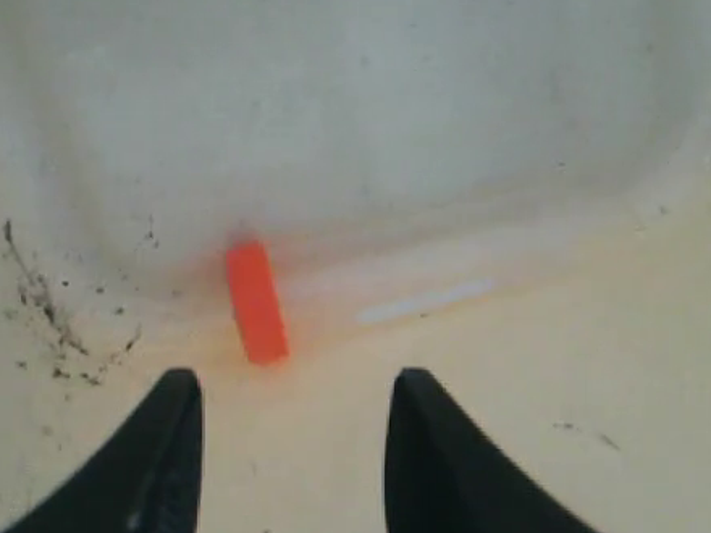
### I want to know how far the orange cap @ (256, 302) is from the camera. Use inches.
The orange cap @ (256, 302) sits about 9.5 in away.

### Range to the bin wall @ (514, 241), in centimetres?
Around 26.1 cm.

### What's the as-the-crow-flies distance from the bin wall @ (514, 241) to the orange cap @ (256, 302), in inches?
Best guess: 3.4 in.

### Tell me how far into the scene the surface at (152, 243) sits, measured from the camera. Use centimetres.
It's about 23.6 cm away.

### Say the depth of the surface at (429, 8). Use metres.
Roughly 0.220 m from the viewpoint.

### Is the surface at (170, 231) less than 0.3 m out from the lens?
Yes

